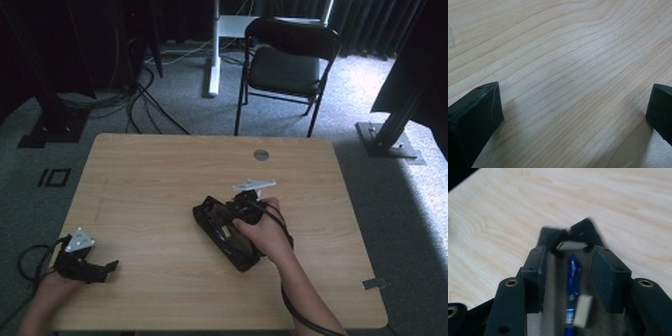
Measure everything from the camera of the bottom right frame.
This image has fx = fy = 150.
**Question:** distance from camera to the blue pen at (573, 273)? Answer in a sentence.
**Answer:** The blue pen at (573, 273) has a depth from the camera of 206 mm.

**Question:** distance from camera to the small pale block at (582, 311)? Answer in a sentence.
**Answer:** Looking through the camera, the small pale block at (582, 311) is about 182 mm away.

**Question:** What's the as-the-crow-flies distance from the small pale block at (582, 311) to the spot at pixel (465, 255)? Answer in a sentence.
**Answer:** As the crow flies, the small pale block at (582, 311) to the spot at pixel (465, 255) is 221 mm.

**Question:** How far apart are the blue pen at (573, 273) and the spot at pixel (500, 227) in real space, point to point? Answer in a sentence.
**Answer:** The Euclidean distance from the blue pen at (573, 273) to the spot at pixel (500, 227) measures 169 mm.

